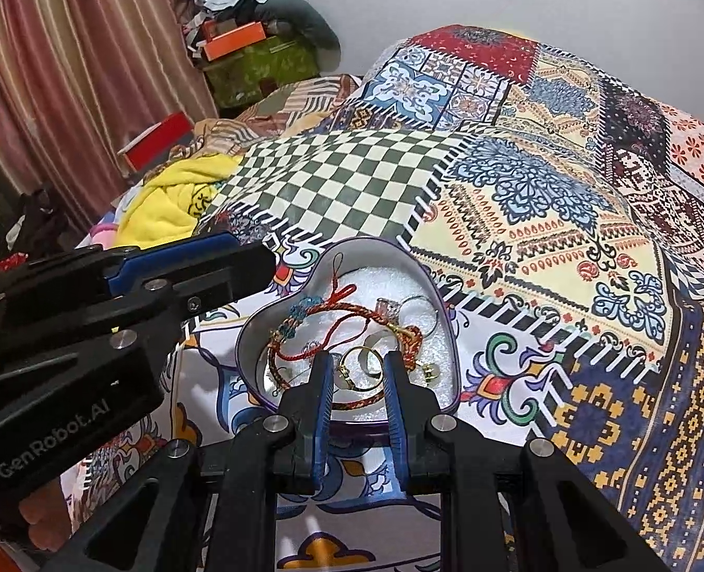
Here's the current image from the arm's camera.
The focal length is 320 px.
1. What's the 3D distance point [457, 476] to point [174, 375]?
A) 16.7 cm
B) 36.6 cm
A
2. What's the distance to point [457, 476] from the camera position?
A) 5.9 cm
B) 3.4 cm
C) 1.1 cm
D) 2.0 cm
A
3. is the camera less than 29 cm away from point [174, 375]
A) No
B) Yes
B
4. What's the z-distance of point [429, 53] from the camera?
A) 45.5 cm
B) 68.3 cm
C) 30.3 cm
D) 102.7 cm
A
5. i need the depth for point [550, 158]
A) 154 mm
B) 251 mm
B
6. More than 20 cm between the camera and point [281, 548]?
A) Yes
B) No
B
